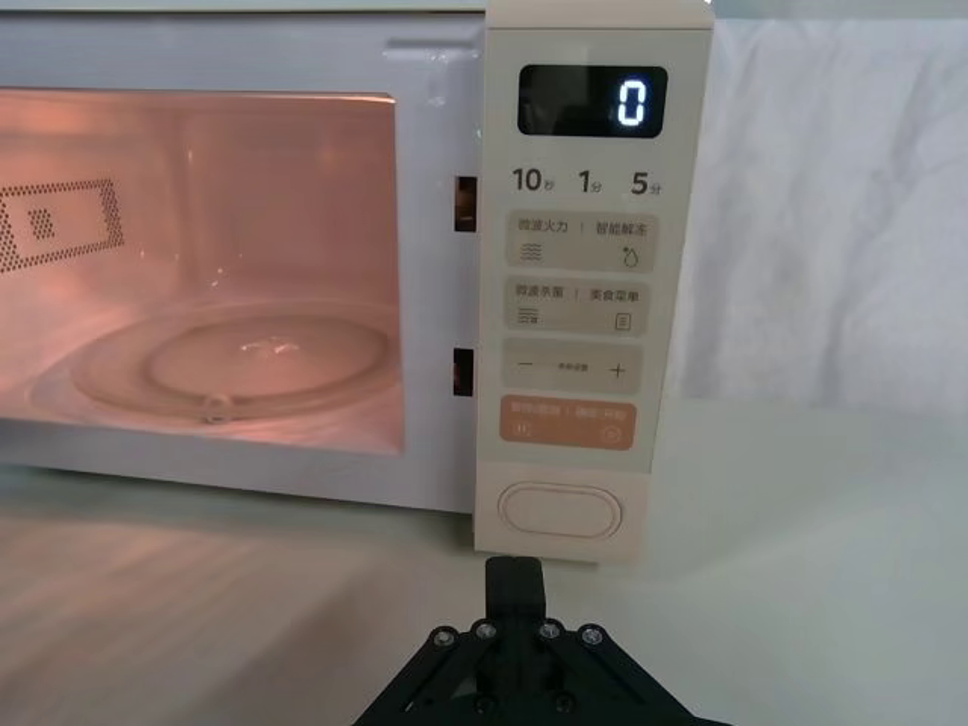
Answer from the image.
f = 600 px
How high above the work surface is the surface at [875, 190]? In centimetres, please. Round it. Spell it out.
seventeen centimetres
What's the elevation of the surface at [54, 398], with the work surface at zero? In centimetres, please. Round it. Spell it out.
five centimetres
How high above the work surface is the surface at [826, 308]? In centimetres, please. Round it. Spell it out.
seven centimetres
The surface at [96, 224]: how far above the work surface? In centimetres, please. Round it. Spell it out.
thirteen centimetres
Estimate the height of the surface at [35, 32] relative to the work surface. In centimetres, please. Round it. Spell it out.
twenty-four centimetres
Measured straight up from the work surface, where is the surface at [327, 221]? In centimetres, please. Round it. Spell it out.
twelve centimetres
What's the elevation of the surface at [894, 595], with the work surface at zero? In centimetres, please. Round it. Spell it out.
zero centimetres
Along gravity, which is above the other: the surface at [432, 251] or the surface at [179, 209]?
the surface at [432, 251]
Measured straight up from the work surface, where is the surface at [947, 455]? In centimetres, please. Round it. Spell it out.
zero centimetres
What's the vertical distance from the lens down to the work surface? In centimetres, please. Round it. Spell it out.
twenty-one centimetres
